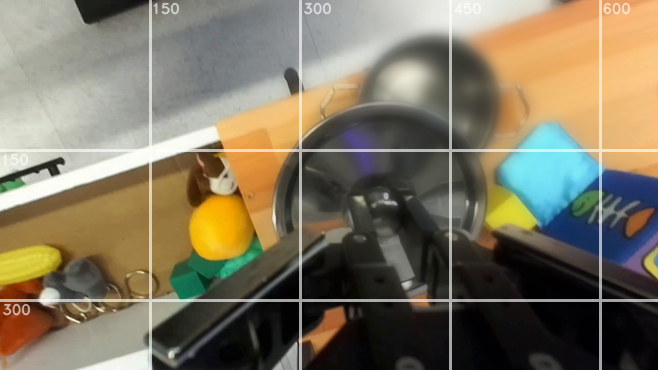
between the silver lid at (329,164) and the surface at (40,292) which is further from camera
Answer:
The surface at (40,292).
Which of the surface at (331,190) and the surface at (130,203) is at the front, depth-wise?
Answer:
The surface at (331,190).
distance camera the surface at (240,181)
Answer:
Approx. 295 millimeters.
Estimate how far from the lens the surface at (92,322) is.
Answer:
Approx. 407 millimeters.
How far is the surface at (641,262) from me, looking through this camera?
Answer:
Approx. 221 millimeters.
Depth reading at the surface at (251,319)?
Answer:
Approx. 90 millimeters.
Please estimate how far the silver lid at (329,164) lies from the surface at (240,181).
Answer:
Approx. 139 millimeters.
